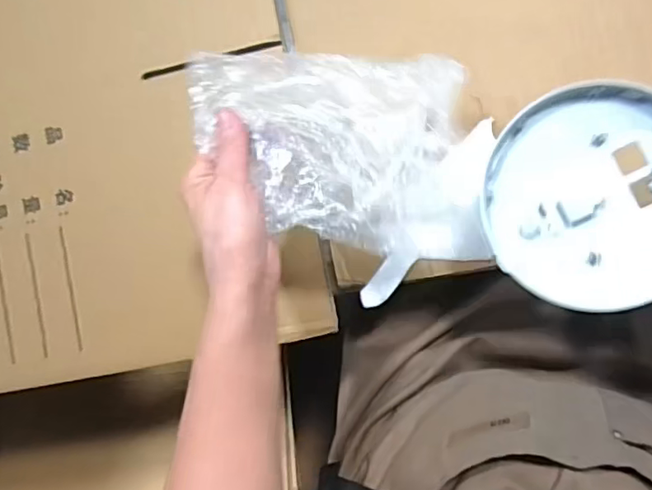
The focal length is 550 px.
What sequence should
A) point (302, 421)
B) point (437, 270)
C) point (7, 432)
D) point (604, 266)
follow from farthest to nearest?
point (7, 432) > point (302, 421) > point (437, 270) > point (604, 266)

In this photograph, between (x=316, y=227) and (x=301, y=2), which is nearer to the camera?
(x=316, y=227)

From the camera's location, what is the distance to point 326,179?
0.372 m

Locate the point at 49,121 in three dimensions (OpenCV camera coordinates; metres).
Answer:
(-0.256, -0.116, 0.535)

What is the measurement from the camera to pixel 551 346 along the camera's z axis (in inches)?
18.27

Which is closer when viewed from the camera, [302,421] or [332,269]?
[332,269]

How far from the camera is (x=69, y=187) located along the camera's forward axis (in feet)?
1.752

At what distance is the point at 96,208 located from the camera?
1.783 feet

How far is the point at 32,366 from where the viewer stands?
546 millimetres

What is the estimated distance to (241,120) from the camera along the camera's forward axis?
0.368 metres

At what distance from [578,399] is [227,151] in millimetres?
315

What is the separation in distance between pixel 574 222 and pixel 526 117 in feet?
0.244

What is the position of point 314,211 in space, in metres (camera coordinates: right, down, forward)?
(-0.007, -0.022, 0.359)

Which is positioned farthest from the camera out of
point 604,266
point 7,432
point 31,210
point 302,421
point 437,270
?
point 7,432

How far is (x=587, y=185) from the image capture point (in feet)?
1.119

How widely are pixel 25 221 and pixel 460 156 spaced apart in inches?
16.03

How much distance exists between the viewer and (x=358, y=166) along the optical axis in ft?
1.252

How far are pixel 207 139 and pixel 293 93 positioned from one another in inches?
2.55

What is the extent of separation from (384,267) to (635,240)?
192mm

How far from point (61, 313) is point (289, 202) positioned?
297mm

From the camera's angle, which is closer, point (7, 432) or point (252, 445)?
point (252, 445)

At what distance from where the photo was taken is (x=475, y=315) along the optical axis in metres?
0.505

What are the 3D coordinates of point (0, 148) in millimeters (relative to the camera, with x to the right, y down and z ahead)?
(-306, -92, 549)
